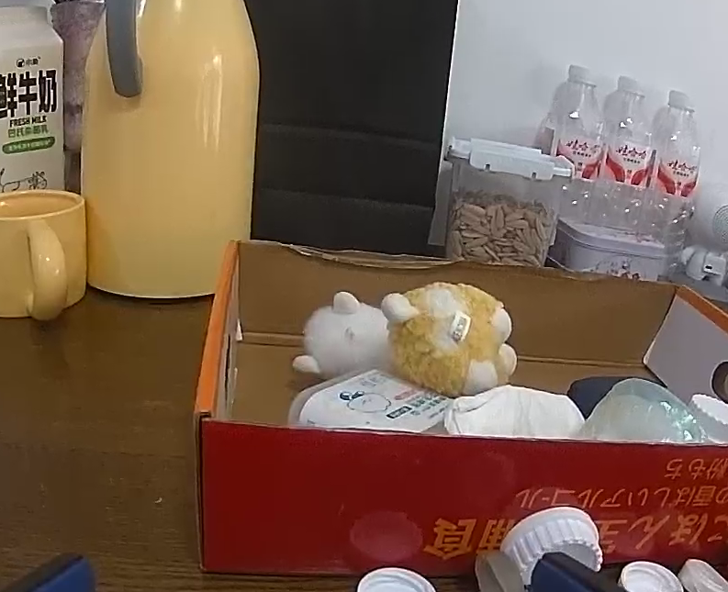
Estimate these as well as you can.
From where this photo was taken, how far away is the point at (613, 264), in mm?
661
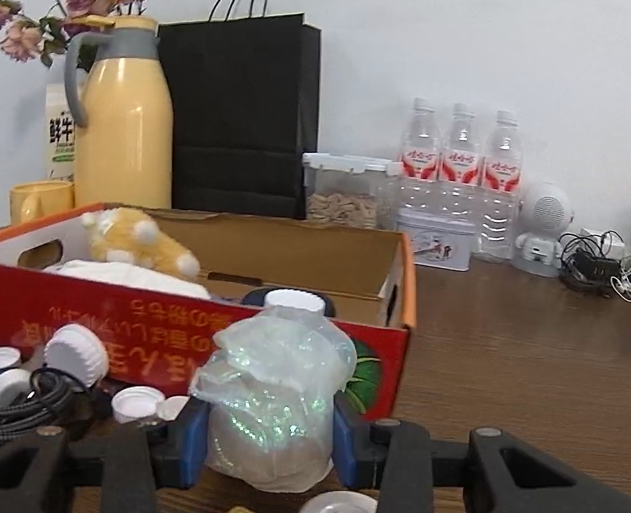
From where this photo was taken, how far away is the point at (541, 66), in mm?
625
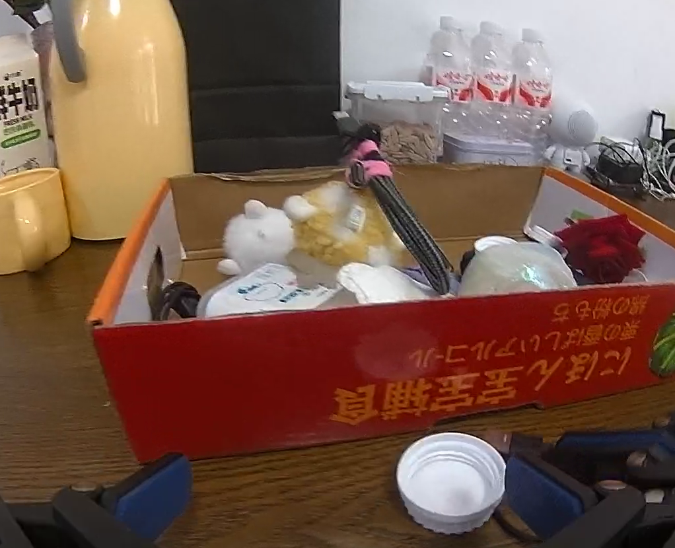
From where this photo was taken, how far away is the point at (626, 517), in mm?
72
